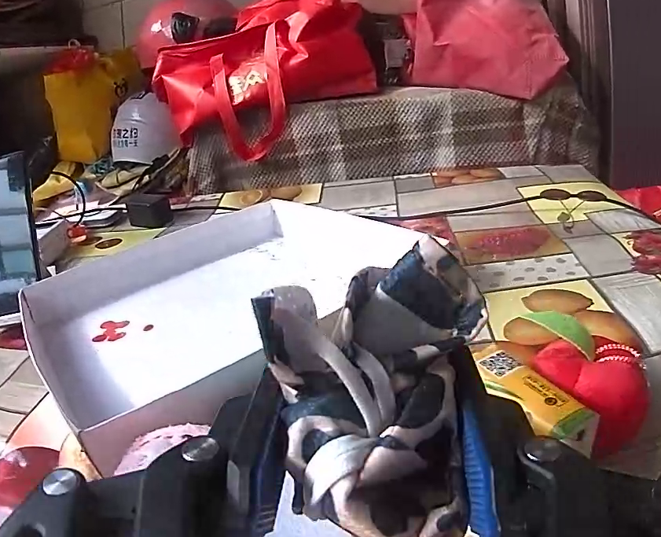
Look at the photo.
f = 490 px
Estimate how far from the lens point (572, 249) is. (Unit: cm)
41.9 cm
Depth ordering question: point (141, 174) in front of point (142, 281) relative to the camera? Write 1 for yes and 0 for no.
0
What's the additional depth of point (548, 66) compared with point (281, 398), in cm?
56.0 cm
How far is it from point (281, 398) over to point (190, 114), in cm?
82.1 cm
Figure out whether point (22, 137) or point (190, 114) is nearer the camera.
point (190, 114)
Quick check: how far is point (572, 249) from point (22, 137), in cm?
132.1 cm
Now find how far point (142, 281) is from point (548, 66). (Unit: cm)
65.6 cm
